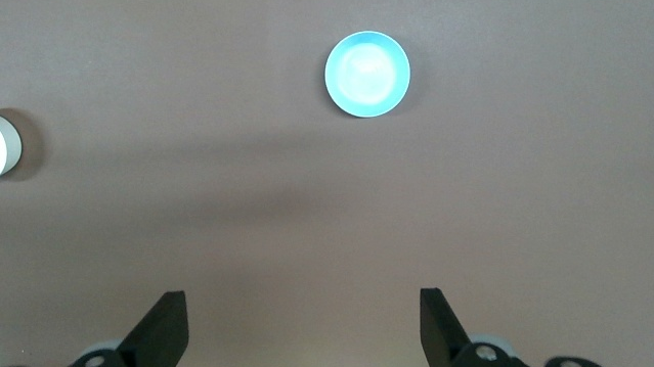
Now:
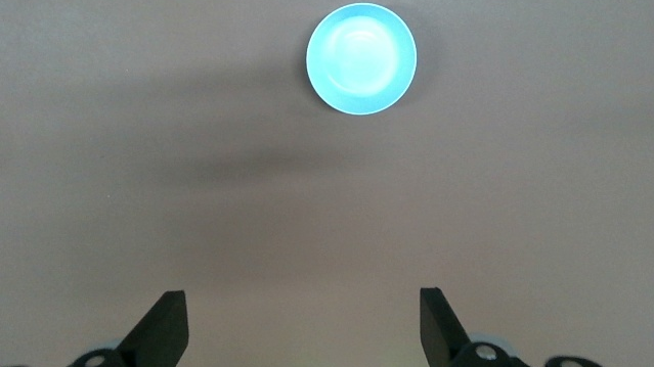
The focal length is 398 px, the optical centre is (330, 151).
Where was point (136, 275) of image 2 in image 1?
[166, 256]
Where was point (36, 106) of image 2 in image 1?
[102, 105]
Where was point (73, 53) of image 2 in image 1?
[138, 64]
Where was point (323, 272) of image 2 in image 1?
[329, 258]
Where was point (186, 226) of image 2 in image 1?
[214, 212]
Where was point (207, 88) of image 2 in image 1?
[242, 95]
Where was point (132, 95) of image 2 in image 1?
[181, 99]
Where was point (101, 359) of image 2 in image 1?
on the gripper
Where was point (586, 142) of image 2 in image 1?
[547, 149]
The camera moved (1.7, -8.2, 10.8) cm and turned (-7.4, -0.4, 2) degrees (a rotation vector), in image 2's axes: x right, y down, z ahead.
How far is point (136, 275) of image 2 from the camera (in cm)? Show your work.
Same point in image 1: (166, 256)
Lens distortion: small
Corrected for the turn = (166, 256) rotated by (7.4, 0.4, -2) degrees = (176, 208)
Shift in y = 208 - 275 = -67 px
Pixels from centre = 208 - 151 = 57 px
Depth = (focal length × move down - pixels from centre × move ahead) / shift = (398 × (-8.2) - 57 × 10.8) / (-67) = (-3263.6 - 615.6) / (-67) = -3879.2 / (-67) = 57.9 cm
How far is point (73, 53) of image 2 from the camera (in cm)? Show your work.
Same point in image 1: (138, 64)
Lens distortion: small
Corrected for the turn = (138, 64) rotated by (7.4, 0.4, -2) degrees = (131, 16)
Shift in x = 131 - 73 = 58 px
Pixels from centre = 131 - 330 = -199 px
Depth = (focal length × move right - pixels from centre × move ahead) / shift = (398 × 1.7 - (-199) × 10.8) / 58 = (676.6 - (-2149.2)) / 58 = 2825.8 / 58 = 48.7 cm
